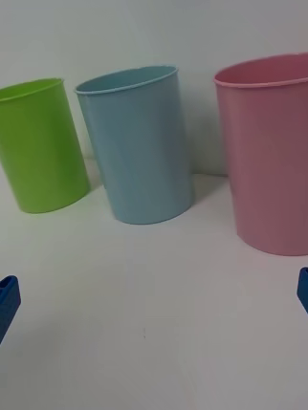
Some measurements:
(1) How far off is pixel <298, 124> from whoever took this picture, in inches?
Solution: I'd estimate 15.6 in.
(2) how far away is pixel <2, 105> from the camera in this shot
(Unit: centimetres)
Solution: Roughly 60.7 cm.
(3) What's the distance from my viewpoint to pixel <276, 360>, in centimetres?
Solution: Maybe 35.5 cm.
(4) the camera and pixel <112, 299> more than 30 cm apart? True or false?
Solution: True
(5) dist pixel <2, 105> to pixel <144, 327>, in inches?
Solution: It's about 16.7 in.
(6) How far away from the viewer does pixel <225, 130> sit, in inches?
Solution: Somewhere near 18.0 in.
